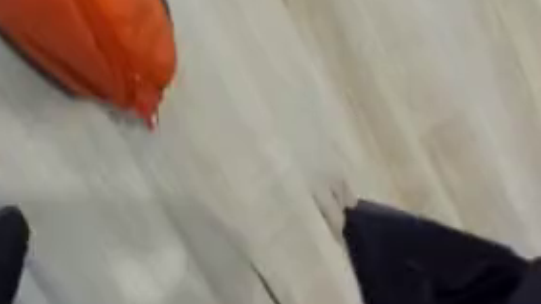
Q: What distance is the surface at column 18, row 90 from the camera at? No need to be exact.
A: 39 cm.
Q: Tell me how far into the scene the surface at column 519, row 245 sits, measured from the camera. No need to be exact.
A: 55 cm.
Q: Calculate the distance from the surface at column 117, row 48 to the surface at column 316, row 226. No need to be exact.
A: 20 cm.
Q: What's the range from the camera to the surface at column 117, row 48? No need to be exact.
A: 33 cm.
